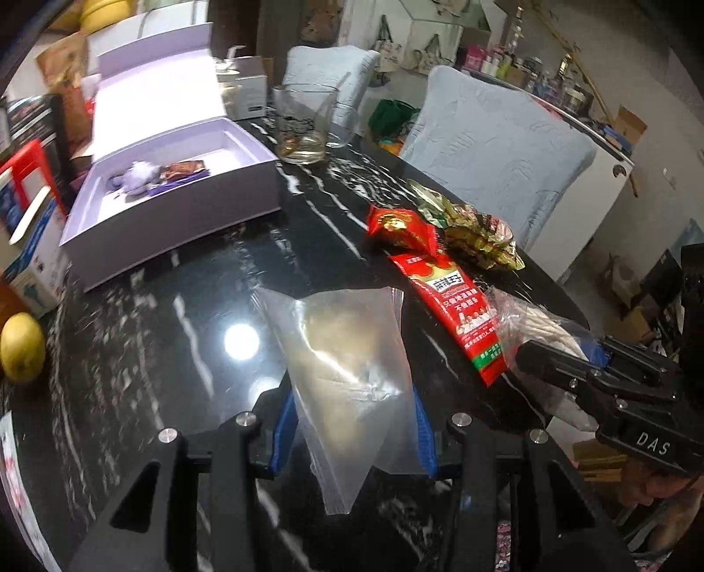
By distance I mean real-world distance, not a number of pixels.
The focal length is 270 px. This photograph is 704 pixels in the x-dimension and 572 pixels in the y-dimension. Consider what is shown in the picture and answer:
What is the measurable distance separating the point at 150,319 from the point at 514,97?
0.787 m

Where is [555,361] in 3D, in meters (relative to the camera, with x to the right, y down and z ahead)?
(0.110, 0.034, 0.111)

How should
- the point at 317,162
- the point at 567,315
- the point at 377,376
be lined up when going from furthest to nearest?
the point at 317,162 > the point at 567,315 > the point at 377,376

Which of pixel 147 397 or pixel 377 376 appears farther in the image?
pixel 147 397

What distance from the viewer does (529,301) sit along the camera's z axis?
0.236 meters

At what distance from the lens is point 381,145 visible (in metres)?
1.425

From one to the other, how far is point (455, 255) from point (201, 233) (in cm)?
25.0

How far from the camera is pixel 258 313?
185mm

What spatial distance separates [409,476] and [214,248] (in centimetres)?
23.3

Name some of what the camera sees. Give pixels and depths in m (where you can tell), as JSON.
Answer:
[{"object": "crumpled gold wrapper", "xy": [475, 233], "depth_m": 0.224}, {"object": "dark packet", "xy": [185, 170], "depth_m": 0.285}, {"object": "black marble table", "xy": [176, 343], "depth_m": 0.158}, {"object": "open lilac box", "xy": [176, 207], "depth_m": 0.188}, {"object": "clear zip bag", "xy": [348, 352]}, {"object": "yellow fruit", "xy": [22, 348]}]

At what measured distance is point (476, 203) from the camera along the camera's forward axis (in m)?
0.527

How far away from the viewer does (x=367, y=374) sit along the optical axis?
0.107m

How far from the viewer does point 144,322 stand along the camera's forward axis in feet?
0.531

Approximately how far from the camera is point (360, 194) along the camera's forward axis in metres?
0.305

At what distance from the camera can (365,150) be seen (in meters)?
0.406

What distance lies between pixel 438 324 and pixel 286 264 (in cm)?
13.1

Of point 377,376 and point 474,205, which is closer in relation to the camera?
point 377,376

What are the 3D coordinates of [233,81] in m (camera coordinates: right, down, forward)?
(-0.221, -0.410, 0.354)
